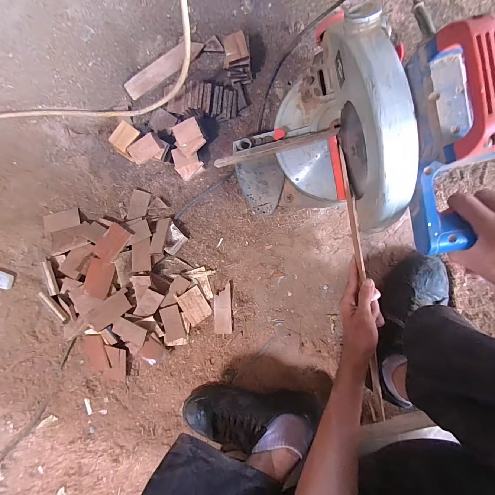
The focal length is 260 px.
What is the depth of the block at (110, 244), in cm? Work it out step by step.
Opposite edges: (124, 228), (99, 258)
True size ≈ 7.8 cm
Apparent size = √((124 - 99)² + (258 - 228)²) = 39 px
Depth = focal length × true size / apparent size = 260 × 7.8 / 39 = 52.0 cm
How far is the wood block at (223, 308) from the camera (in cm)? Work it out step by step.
Opposite edges: (227, 282), (228, 334)
True size ≈ 10.9 cm
Apparent size = √((228 - 227)² + (334 - 282)²) = 52 px
Depth = focal length × true size / apparent size = 260 × 10.9 / 52 = 54.5 cm
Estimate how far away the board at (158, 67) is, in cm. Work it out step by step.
Opposite edges: (128, 94), (201, 43)
True size ≈ 17.0 cm
Apparent size = √((201 - 128)² + (94 - 43)²) = 89 px
Depth = focal length × true size / apparent size = 260 × 17.0 / 89 = 49.7 cm
